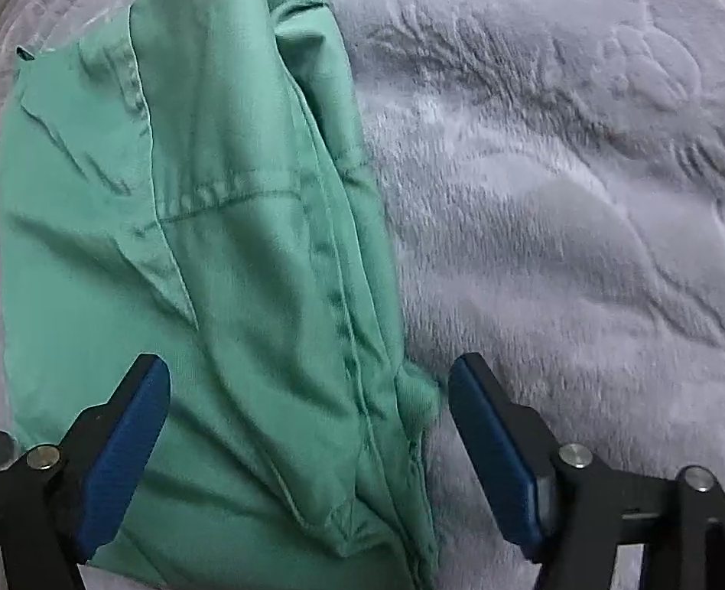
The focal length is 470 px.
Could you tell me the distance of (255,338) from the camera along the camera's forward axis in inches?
6.29

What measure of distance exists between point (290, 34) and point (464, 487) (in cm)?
18.4

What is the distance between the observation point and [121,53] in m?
0.200

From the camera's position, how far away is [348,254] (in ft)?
0.519

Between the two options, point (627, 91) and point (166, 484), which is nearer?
point (627, 91)

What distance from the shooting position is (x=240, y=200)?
0.510 ft

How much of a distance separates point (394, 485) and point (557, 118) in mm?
133

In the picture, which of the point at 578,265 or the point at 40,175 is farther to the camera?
the point at 40,175

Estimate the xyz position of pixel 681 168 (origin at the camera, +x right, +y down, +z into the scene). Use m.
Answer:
(0.101, -0.035, 0.117)

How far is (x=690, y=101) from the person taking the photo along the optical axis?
11.3 centimetres

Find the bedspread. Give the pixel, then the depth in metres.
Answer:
(663,100), 0.118 metres

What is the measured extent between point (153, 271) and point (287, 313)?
68mm

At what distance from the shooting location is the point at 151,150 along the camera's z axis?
0.187 metres

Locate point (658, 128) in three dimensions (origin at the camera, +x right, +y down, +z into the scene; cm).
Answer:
(9.5, -4.8, 12.0)

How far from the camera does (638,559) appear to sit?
0.374ft

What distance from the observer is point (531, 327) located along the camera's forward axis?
0.139 m

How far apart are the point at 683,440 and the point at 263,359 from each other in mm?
140
